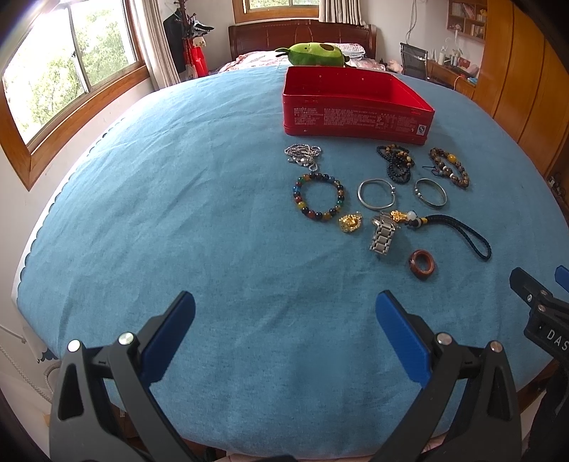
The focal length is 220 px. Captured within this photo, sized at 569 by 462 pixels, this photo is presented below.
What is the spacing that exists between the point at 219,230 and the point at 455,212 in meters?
0.23

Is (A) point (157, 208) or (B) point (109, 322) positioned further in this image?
(A) point (157, 208)

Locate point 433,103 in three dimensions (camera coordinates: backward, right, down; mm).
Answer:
(-355, 347, -307)

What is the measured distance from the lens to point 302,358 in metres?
0.12

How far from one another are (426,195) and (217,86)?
1.719 ft

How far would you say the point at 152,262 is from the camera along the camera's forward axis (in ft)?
0.54

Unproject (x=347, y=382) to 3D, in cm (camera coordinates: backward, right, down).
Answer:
(-10.7, 3.8, 9.1)

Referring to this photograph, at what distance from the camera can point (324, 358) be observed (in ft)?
0.39

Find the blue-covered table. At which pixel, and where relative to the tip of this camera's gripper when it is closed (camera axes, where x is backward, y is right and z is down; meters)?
(178, 213), offset (-0.062, -0.103, -0.054)

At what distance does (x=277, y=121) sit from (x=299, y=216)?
18.2cm

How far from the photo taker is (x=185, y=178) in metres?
0.22

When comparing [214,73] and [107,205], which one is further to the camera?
[214,73]

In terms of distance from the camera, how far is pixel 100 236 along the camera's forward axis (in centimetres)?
18.5

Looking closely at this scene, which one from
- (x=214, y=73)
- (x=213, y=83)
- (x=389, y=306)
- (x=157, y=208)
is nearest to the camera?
(x=389, y=306)

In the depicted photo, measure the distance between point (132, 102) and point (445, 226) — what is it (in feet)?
6.85

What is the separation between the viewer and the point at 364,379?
107 millimetres

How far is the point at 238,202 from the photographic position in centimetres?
19.5

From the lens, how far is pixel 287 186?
0.20m
